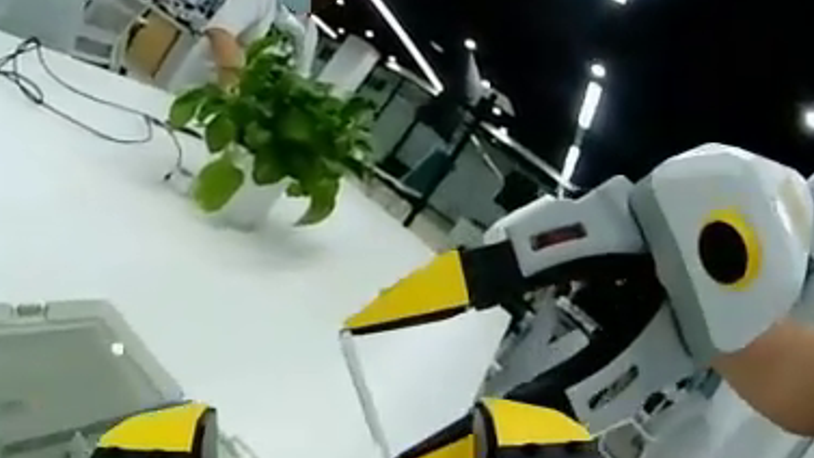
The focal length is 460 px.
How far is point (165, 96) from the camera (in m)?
1.258
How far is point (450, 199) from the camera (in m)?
5.248
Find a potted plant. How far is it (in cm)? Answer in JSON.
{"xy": [279, 132], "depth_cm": 69.3}
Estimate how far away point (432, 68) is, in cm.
545.7
